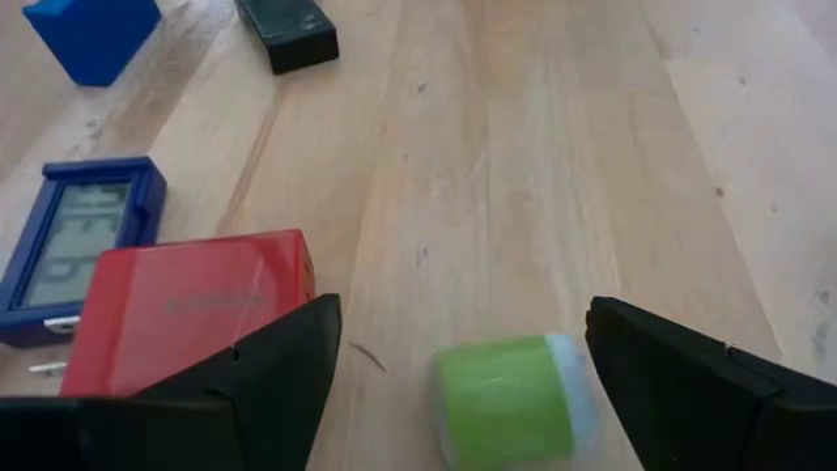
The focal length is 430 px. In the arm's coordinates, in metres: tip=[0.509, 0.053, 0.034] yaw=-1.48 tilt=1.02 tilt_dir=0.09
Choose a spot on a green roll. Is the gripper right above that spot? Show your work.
Green roll: pixel (504, 401)
Spot straight below the gripper: (456, 340)
Error right in the picture ≈ 0.011 m
Error up in the picture ≈ -0.020 m
Picture right, in the arm's axes = (cos(yaw), sin(yaw)) = (cos(-1.48), sin(-1.48)) = (0.091, -0.996)
Picture up, in the arm's axes = (-sin(yaw), cos(yaw)) = (0.996, 0.091)
Move = error right × picture right + error up × picture up = 0.011 × (0.091, -0.996) + (-0.020) × (0.996, 0.091) = (-0.019, -0.013) m
Goal = tip + move = (0.509, 0.053) + (-0.019, -0.013) = (0.490, 0.040) m
Length of the move = √((-0.019)² + (-0.013)²) = 0.023 m
Lined up (within 0.02 m)? 0.023 ≥ 0.02, so no
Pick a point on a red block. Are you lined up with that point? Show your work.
Red block: pixel (183, 308)
Spot straight below the gripper: (456, 340)
Error right in the picture ≈ -0.072 m
Error up in the picture ≈ 0.000 m
Picture right, in the arm's axes = (cos(yaw), sin(yaw)) = (cos(-1.48), sin(-1.48)) = (0.091, -0.996)
Picture up, in the arm's axes = (-sin(yaw), cos(yaw)) = (0.996, 0.091)
Move = error right × picture right + error up × picture up = -0.072 × (0.091, -0.996) + 0.000 × (0.996, 0.091) = (-0.007, 0.072) m
Goal = tip + move = (0.509, 0.053) + (-0.007, 0.072) = (0.502, 0.125) m
Length of the move = √((-0.007)² + 0.072²) = 0.072 m
Lined up (within 0.02 m)? 0.072 ≥ 0.02, so no
